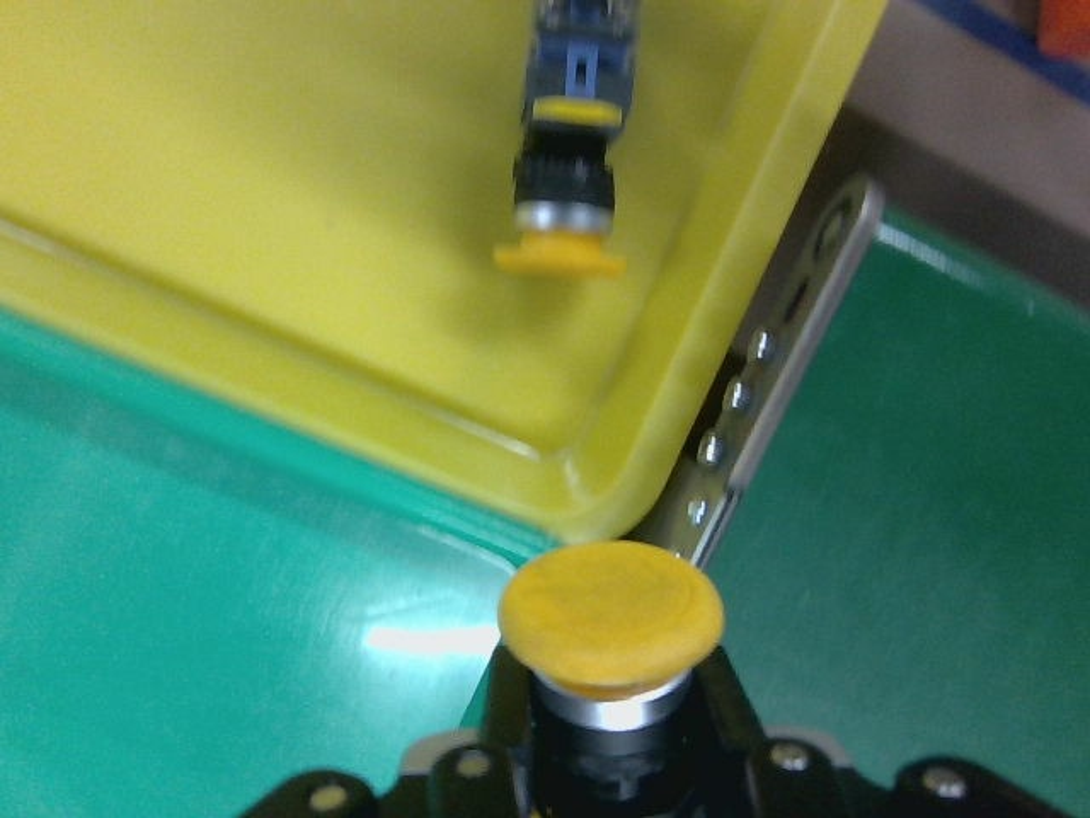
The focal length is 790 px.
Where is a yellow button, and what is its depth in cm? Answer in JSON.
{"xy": [610, 621], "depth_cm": 13.1}
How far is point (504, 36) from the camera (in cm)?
24.1
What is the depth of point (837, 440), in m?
0.199
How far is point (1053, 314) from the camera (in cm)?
19.9
